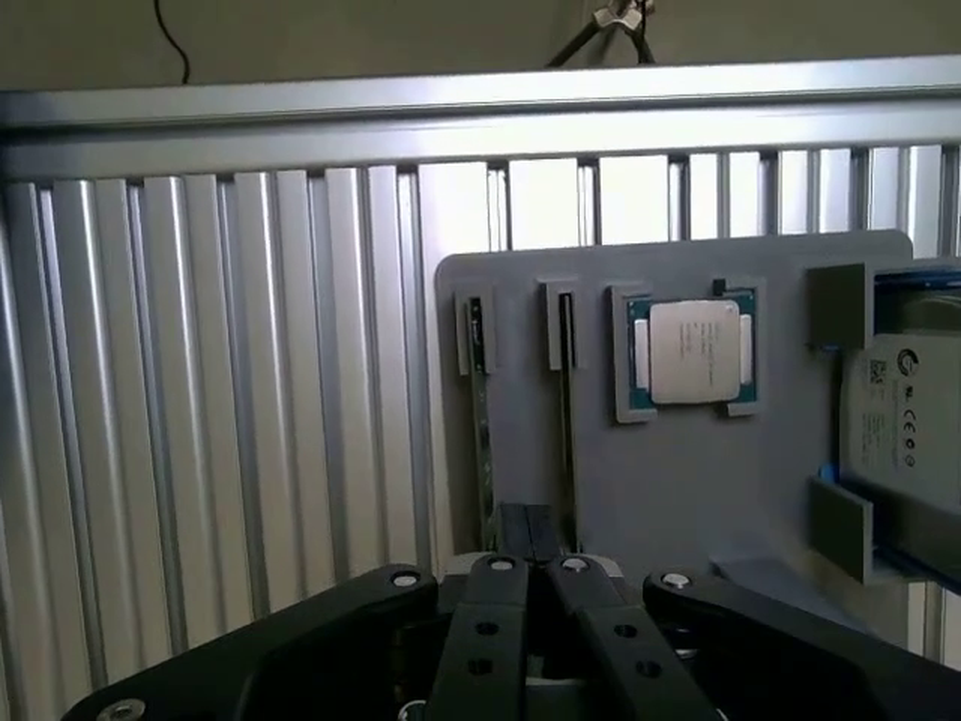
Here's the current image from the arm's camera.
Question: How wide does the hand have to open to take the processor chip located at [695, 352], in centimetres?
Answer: 3.9cm

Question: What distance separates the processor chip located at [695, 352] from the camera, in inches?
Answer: 9.6in

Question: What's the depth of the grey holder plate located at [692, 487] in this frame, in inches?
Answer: 10.4in

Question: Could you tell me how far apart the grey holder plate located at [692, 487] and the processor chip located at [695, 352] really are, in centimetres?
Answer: 6.4cm

